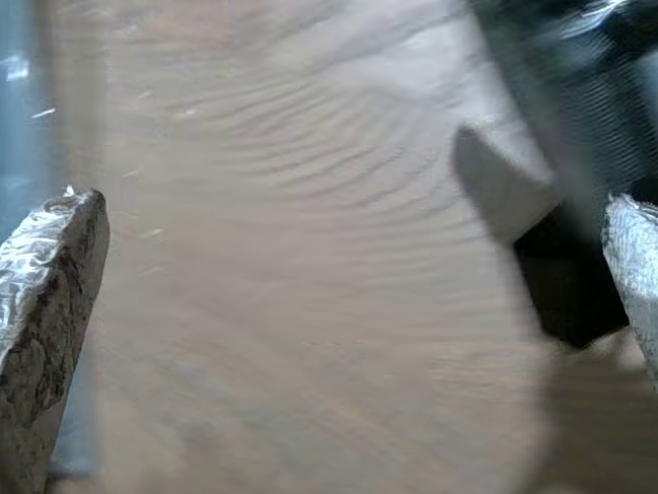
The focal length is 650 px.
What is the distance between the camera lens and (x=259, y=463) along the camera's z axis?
43.7cm

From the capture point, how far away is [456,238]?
0.327m

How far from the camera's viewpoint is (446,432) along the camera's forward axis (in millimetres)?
357

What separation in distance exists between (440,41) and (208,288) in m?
0.212

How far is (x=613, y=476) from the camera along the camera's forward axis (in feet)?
1.035

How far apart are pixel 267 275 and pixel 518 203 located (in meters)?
0.157

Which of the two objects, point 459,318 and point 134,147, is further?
point 134,147

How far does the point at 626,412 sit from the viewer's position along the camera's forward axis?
1.001 ft

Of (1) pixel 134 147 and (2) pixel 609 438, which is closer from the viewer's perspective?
(2) pixel 609 438

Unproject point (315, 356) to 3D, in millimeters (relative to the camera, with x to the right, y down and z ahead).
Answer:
(-8, 65, 390)

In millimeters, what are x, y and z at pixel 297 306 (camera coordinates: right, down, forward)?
(-19, 36, 388)

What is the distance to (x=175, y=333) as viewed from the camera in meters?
0.446

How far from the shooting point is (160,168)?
418 mm

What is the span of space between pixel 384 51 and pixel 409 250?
0.100 m

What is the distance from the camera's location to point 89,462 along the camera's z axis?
0.533 metres

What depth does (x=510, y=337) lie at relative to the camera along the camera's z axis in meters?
0.325

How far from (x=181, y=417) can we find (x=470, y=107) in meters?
0.299

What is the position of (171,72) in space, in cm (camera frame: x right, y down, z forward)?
(-9.5, -10.5, 39.4)

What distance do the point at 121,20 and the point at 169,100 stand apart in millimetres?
61

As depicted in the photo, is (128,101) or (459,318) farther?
(128,101)

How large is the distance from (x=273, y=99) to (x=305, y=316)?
0.126 m
